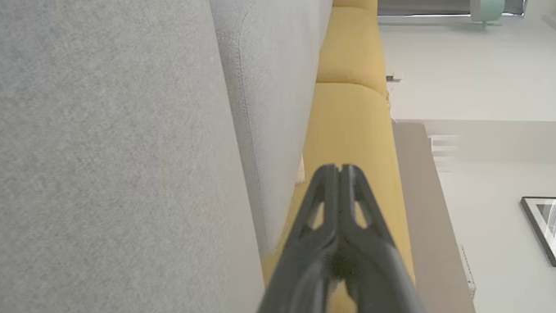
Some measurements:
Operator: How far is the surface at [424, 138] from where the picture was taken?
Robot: 191.4 cm.
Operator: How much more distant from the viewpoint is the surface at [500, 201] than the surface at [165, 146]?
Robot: 156.4 cm.
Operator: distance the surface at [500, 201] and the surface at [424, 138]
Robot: 48.5 cm.
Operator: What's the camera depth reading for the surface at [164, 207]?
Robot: 27.2 cm.
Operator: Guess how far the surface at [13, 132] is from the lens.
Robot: 16.1 cm.
